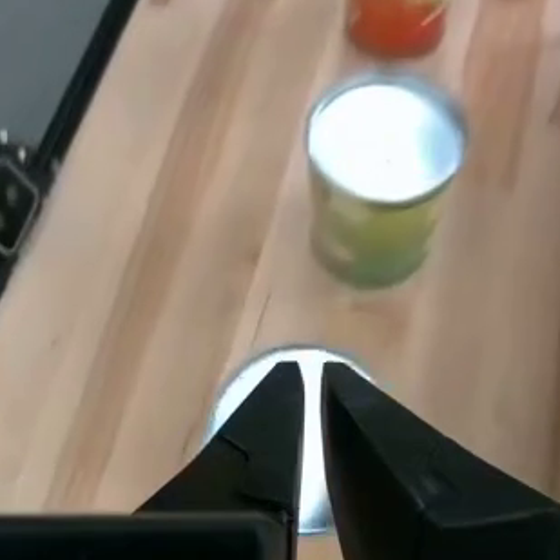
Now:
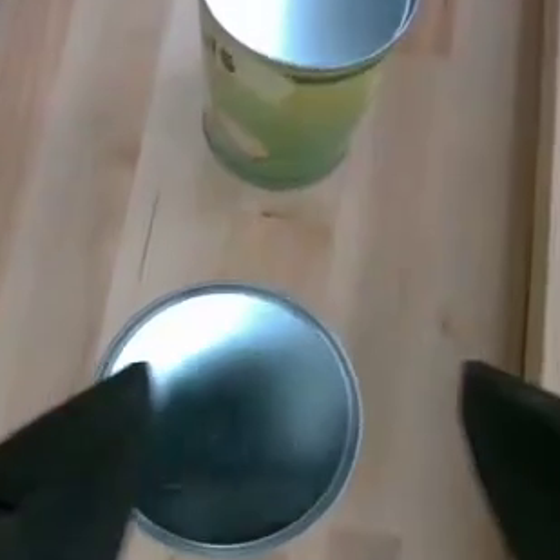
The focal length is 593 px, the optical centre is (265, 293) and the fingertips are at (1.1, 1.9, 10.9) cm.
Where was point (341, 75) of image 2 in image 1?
[405, 206]
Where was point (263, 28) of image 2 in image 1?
[353, 173]
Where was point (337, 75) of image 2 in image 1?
[402, 206]
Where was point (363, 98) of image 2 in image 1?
[425, 223]
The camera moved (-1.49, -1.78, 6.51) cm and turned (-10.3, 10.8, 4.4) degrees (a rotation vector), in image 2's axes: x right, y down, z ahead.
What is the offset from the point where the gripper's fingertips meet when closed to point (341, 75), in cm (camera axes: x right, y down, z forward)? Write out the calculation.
In image 1: (405, 206)
Lens distortion: small
Without the rotation = (405, 206) rotated by (10.3, -10.8, -4.4) degrees = (283, 90)
Parallax in x = 283 - 341 = -58 px
Pixels from centre = 283 - 265 = 18 px
Depth = (focal length * move right - pixels from centre * move ahead) / parallax = (593 * (-1.49) - 18 * 6.51) / (-58) = (-883.57 - 117.18) / (-58) = -1000.75 / (-58) = 17.3 cm
Right of the camera = (x - centre x) * depth / focal length = (341 - 265) * 17.3 / 593 = 2.2 cm
Down from the camera = (y - centre y) * depth / focal length = (75 - 293) * 17.3 / 593 = -6.4 cm
Offset = (right, down, depth) - fingertips = (2.2, -6.4, 17.3) - (1.1, 1.9, 10.9) = (1.1, -8.3, 6.4) cm
Is that point where the fingertips would close? no
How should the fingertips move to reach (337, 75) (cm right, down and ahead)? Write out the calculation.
In image 1: (402, 206)
Lens distortion: small
Without the rotation = (402, 206) rotated by (10.3, -10.8, -4.4) degrees = (280, 90)
Parallax in x = 280 - 337 = -57 px
Pixels from centre = 280 - 265 = 15 px
Depth = (focal length * move right - pixels from centre * move ahead) / parallax = (593 * (-1.49) - 15 * 6.51) / (-57) = (-883.57 - 97.65) / (-57) = -981.22 / (-57) = 17.2 cm
Right of the camera = (x - centre x) * depth / focal length = (337 - 265) * 17.2 / 593 = 2.1 cm
Down from the camera = (y - centre y) * depth / focal length = (75 - 293) * 17.2 / 593 = -6.3 cm
Offset = (right, down, depth) - fingertips = (2.1, -6.3, 17.2) - (1.1, 1.9, 10.9) = (1.0, -8.2, 6.3) cm
Is that point where the fingertips would close? no
